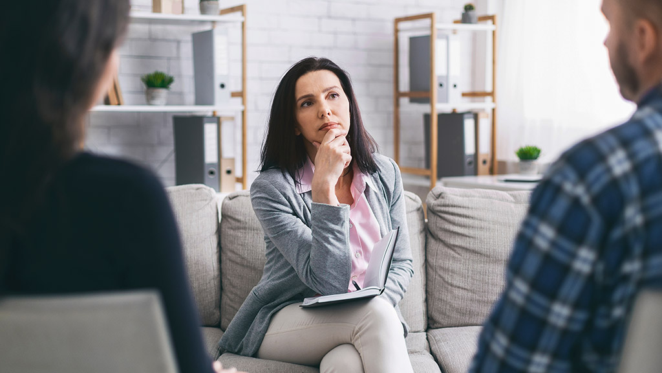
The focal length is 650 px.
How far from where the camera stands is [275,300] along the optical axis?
1.81 metres

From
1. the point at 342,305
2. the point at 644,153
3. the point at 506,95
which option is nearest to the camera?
the point at 644,153

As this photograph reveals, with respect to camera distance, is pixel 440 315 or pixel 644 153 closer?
pixel 644 153

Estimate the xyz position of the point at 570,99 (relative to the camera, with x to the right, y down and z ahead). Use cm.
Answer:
(125, -46, 338)

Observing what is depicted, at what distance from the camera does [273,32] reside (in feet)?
11.6

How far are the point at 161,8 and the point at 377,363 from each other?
218 centimetres

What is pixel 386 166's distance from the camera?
206cm

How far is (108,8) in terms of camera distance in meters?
0.69

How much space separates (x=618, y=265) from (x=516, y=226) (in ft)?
5.13

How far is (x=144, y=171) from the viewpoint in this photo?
688 mm

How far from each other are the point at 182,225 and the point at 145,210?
1456mm

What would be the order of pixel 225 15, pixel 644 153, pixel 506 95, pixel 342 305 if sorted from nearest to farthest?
pixel 644 153, pixel 342 305, pixel 225 15, pixel 506 95

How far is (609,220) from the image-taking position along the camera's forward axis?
2.22 ft

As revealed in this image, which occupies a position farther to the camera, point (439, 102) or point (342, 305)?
point (439, 102)

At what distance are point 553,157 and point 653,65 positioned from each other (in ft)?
9.42

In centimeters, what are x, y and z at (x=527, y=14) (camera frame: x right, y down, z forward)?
(110, -96, 362)

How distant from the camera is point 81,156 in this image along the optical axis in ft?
2.25

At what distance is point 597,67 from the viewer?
3.28 metres

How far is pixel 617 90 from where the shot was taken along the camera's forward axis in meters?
3.19

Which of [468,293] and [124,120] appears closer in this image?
[468,293]

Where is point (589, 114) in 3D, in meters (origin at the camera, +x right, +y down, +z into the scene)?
(1.32, -0.36, 3.30)

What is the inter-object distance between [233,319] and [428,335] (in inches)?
26.2

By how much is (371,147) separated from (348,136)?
10 cm
